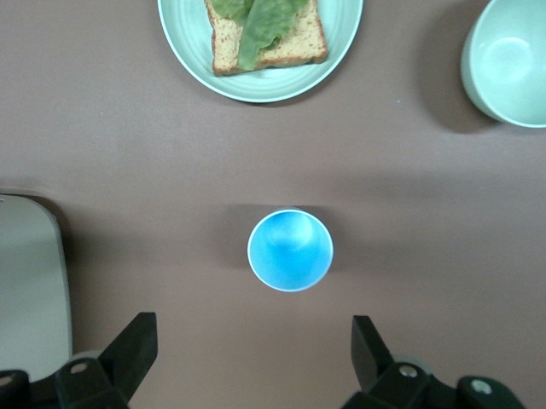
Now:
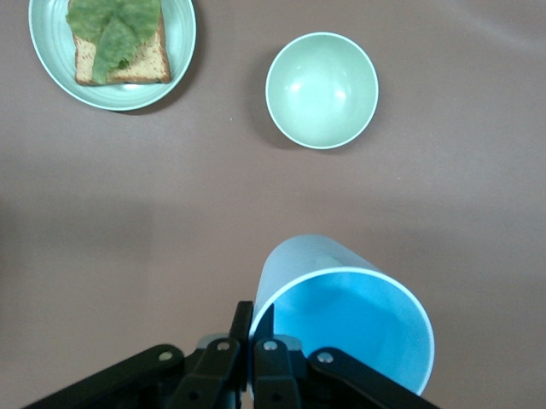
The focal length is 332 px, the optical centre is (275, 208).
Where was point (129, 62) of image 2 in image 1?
[280, 40]
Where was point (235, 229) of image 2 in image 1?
[404, 238]
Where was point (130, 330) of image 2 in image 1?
[279, 364]
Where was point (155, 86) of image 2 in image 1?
[305, 68]
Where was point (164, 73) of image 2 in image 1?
[322, 49]
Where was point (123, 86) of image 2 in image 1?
[264, 72]
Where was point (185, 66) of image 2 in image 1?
[351, 37]
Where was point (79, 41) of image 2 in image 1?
[217, 20]
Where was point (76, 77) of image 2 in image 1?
[214, 65]
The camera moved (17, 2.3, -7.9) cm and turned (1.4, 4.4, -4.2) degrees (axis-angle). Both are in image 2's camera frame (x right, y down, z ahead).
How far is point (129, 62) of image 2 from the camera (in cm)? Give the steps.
Match in image 1: (280, 40)
Lens distortion: small
Corrected for the turn = (280, 40) rotated by (-1.4, -4.4, 4.2) degrees = (266, 50)
Shift in x = 266 − 129 = 137 px
Pixels from centre = 266 − 275 = -9 px
Depth = (focal length × move right − pixels from centre × move ahead) / shift = (332 × 17 − (-9) × (-7.9)) / 137 = (5644 − 71.1) / 137 = 5572.9 / 137 = 40.7 cm
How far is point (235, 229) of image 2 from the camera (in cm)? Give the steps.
Match in image 1: (404, 238)
Lens distortion: small
Corrected for the turn = (404, 238) rotated by (-1.4, -4.4, 4.2) degrees = (373, 254)
Shift in x = 373 − 235 = 138 px
Pixels from centre = 373 − 275 = 98 px
Depth = (focal length × move right − pixels from centre × move ahead) / shift = (332 × 17 − 98 × (-7.9)) / 138 = (5644 − (-774.2)) / 138 = 6418.2 / 138 = 46.5 cm
